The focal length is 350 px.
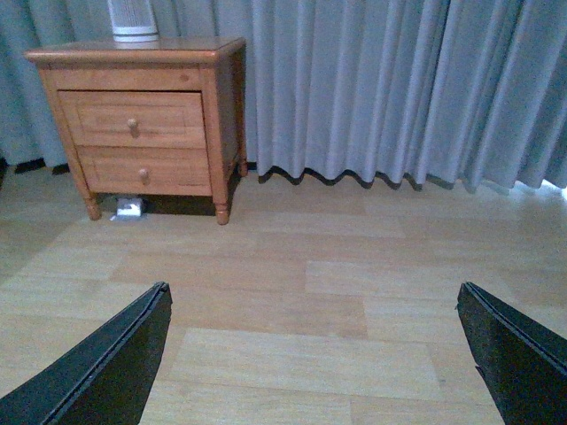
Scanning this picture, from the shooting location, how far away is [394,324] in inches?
30.65

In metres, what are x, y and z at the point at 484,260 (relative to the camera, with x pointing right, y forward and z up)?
(0.550, 0.962, -0.121)

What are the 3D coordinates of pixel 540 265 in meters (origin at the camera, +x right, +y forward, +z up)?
(0.696, 0.946, -0.131)

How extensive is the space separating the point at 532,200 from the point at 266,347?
1.086 m

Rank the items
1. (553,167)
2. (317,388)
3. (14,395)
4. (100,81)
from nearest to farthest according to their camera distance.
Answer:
(14,395), (317,388), (100,81), (553,167)

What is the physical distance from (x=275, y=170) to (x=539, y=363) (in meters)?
1.425

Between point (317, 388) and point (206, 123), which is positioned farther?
point (206, 123)

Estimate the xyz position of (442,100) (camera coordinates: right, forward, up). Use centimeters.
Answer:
(47.8, 105.6, 35.0)

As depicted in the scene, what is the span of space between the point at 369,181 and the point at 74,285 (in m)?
0.939

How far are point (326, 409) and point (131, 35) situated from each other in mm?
994

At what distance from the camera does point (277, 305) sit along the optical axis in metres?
0.825

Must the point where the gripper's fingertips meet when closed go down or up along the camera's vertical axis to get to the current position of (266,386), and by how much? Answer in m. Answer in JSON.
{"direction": "down", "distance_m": 0.290}

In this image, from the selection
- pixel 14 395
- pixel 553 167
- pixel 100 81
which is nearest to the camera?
pixel 14 395

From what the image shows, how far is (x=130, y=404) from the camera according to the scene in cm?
7.9

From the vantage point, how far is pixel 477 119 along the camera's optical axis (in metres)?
1.059

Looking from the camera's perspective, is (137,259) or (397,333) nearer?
(397,333)

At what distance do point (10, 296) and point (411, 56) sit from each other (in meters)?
1.210

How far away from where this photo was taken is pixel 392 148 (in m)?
1.149

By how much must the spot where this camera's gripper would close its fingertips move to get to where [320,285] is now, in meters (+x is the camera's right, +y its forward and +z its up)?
(0.083, 0.781, -0.149)

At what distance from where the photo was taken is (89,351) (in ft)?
0.235

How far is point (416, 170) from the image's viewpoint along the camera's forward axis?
3.853 feet

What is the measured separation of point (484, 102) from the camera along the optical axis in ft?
3.381

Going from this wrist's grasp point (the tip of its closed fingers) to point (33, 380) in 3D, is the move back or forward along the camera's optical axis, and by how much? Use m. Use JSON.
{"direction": "back", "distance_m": 0.037}

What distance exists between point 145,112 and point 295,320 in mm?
624

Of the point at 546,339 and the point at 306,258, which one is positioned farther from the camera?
the point at 306,258

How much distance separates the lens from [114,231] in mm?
1055

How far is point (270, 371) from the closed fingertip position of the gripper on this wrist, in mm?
636
